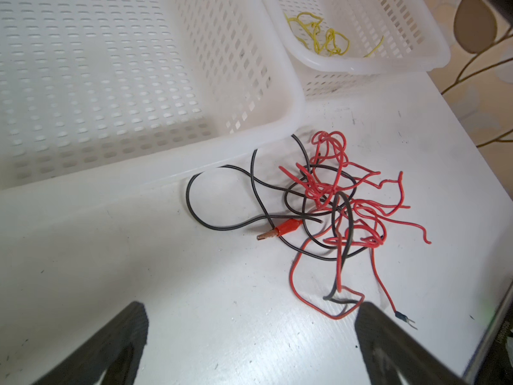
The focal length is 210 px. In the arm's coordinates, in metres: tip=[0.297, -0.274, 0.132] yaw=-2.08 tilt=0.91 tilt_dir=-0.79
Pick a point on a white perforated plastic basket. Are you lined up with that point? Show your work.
White perforated plastic basket: pixel (414, 48)
Going straight down, the gripper lands at: (207, 301)
Offset right in the picture ≈ 0.251 m
Offset up in the picture ≈ 0.298 m
Picture right, in the arm's axes = (cos(yaw), sin(yaw)) = (cos(-2.08), sin(-2.08)) = (-0.487, -0.873)
Picture up, in the arm's axes = (-sin(yaw), cos(yaw)) = (0.873, -0.487)
Move = offset right × picture right + offset up × picture up = 0.251 × (-0.487, -0.873) + 0.298 × (0.873, -0.487) = (0.138, -0.364) m
Target = tip + move = (0.297, -0.274) + (0.138, -0.364) = (0.435, -0.638) m
Length of the move = √(0.138² + (-0.364)²) = 0.389 m
Lined up (within 0.02 m)? 0.389 ≥ 0.02, so no
